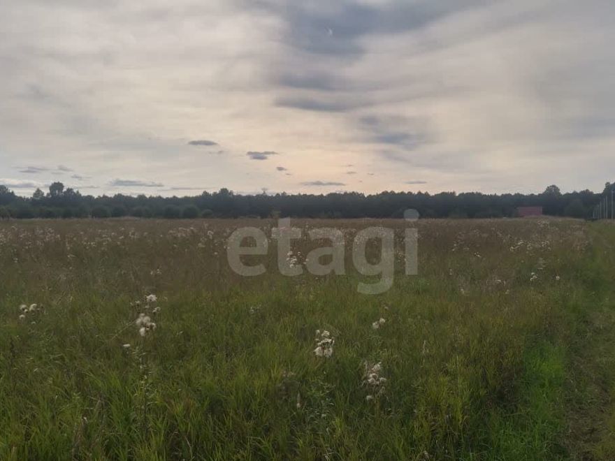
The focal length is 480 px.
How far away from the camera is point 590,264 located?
11.8 m

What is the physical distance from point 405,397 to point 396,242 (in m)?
11.3

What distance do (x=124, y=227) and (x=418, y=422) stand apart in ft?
59.8

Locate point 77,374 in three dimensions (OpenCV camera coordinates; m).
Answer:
(-1.81, 1.14, 3.85)

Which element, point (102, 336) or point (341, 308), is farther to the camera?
point (341, 308)

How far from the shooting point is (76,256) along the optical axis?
34.1 feet

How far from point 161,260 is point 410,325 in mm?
6144

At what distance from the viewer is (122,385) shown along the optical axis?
11.6 ft

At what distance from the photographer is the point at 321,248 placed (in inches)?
454

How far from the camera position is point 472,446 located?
3.12m

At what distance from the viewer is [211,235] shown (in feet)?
46.2

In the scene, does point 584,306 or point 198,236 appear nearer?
point 584,306

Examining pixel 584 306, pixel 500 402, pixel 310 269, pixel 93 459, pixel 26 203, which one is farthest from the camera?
pixel 26 203

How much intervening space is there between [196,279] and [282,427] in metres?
4.77

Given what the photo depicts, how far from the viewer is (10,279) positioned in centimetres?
757

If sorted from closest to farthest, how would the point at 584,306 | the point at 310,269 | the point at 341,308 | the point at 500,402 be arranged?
the point at 500,402
the point at 341,308
the point at 584,306
the point at 310,269

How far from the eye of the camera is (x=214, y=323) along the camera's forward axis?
5069 mm

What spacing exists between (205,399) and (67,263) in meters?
7.52

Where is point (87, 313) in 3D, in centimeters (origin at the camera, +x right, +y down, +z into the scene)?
(-239, 91, 532)

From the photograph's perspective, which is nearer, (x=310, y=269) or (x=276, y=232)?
(x=310, y=269)

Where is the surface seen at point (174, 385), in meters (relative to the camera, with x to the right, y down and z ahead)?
(-0.96, 1.12, 3.50)

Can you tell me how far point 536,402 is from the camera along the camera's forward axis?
3627mm

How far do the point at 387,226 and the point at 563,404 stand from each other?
16.5 m
